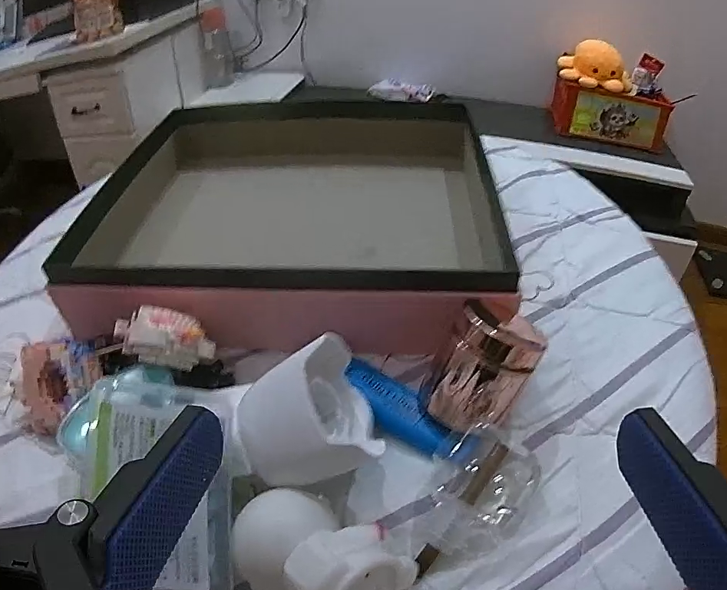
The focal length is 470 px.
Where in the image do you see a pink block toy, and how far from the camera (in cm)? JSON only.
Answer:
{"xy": [44, 381], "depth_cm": 21.8}

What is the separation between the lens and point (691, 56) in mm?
1074

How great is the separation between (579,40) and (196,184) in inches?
50.30

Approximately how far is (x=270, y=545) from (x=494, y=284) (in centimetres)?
15.8

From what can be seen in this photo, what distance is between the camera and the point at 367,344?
0.26m

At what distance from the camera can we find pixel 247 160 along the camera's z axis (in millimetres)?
427

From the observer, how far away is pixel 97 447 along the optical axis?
5.97 inches

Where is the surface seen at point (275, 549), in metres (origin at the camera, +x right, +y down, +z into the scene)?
(-0.034, 0.093, 0.154)

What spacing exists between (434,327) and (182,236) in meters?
0.21

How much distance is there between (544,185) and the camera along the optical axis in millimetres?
387

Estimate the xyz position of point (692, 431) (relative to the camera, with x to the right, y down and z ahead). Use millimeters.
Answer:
(180, 79, 209)

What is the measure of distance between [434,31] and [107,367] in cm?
136.1

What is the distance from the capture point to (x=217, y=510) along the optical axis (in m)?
0.16

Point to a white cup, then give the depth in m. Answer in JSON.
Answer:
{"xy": [302, 420], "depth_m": 0.172}

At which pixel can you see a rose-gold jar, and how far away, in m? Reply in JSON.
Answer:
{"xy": [487, 367], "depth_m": 0.204}

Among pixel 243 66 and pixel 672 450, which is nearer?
pixel 672 450

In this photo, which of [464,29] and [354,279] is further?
[464,29]

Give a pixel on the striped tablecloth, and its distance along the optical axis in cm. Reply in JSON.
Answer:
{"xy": [587, 520], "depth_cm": 18.2}

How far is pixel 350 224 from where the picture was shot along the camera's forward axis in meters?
0.35

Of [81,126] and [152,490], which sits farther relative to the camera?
[81,126]

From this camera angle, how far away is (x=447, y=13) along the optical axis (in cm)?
120.8

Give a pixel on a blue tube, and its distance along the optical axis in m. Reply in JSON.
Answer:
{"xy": [398, 406], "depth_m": 0.227}

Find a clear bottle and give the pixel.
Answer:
[487,481]
